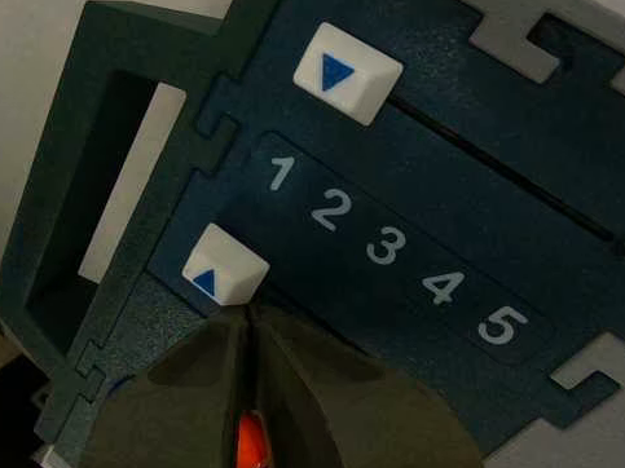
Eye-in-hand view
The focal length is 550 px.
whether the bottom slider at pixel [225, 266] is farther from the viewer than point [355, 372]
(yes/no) Yes.
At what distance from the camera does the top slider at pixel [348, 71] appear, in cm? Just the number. 10.6
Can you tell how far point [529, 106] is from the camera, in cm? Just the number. 11.4
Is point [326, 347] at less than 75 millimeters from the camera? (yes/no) No.
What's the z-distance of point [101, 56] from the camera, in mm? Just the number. 136
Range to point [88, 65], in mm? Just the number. 138
